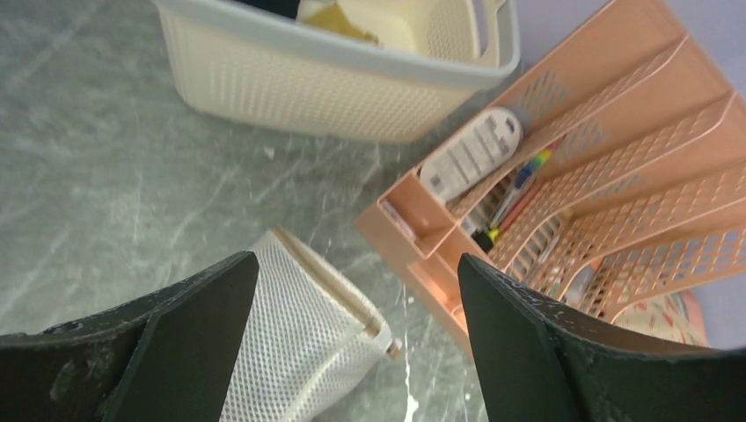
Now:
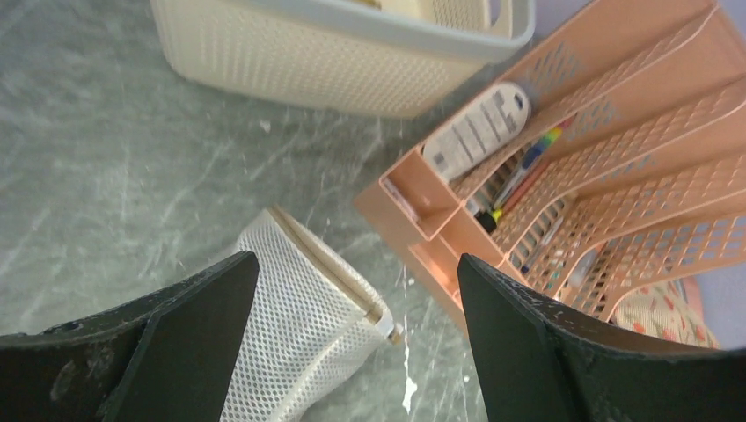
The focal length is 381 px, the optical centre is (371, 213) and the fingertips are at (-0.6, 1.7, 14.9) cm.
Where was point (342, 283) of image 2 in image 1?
[342, 297]
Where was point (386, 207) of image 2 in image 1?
[385, 227]
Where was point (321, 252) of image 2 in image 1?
[322, 269]
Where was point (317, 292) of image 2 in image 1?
[317, 306]
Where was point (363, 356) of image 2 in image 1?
[363, 370]
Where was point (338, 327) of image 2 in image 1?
[338, 340]
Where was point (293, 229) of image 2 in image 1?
[295, 247]
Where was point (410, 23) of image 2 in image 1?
[406, 57]
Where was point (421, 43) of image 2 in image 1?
[416, 74]
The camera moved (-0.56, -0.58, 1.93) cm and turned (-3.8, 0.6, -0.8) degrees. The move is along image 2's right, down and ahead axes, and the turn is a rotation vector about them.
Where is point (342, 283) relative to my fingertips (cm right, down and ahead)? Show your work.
In image 1: (342, 297)
Lens distortion: small, but the point shifts too little to triangulate reliably
Estimated depth ≈ 28.8 cm
Right of the camera = (x - centre x) · depth / focal length = (342 - 371) · 28.8 / 381 = -2.2 cm
Down from the camera = (y - centre y) · depth / focal length = (283 - 213) · 28.8 / 381 = 5.3 cm
From the fingertips = (right, down, depth) - fingertips = (-2.2, 5.3, 28.8) - (-0.6, 1.7, 14.9) = (-1.6, 3.6, 13.9) cm
Is that point where the fingertips would close? no
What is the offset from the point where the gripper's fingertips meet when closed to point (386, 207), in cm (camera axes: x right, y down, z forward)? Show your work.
In image 1: (385, 227)
Lens distortion: small
Without the rotation = (385, 227) rotated by (3.8, -0.6, 0.8) degrees = (381, 202)
Parallax in x = 381 - 386 = -5 px, too small to triangulate
Estimated depth ≈ 41.5 cm
Right of the camera = (x - centre x) · depth / focal length = (386 - 371) · 41.5 / 381 = 1.6 cm
Down from the camera = (y - centre y) · depth / focal length = (207 - 213) · 41.5 / 381 = -0.7 cm
From the fingertips = (right, down, depth) - fingertips = (1.6, -0.7, 41.5) - (-0.6, 1.7, 14.9) = (2.2, -2.4, 26.6) cm
Is that point where the fingertips would close? no
